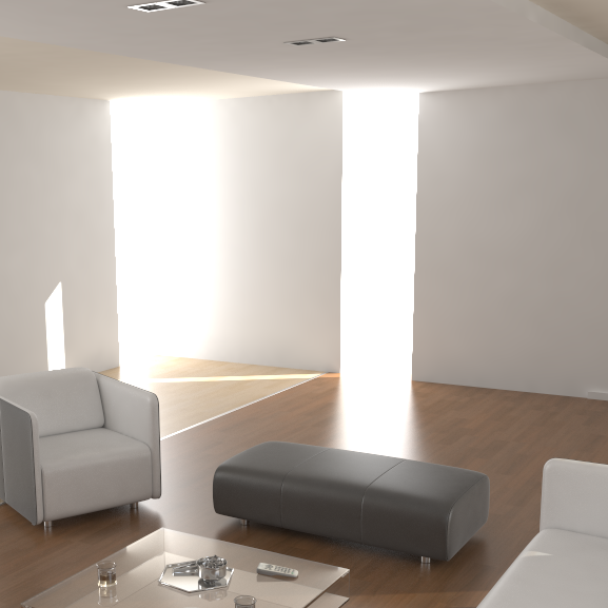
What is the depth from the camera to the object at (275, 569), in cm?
363.0
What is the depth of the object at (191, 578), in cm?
362.0
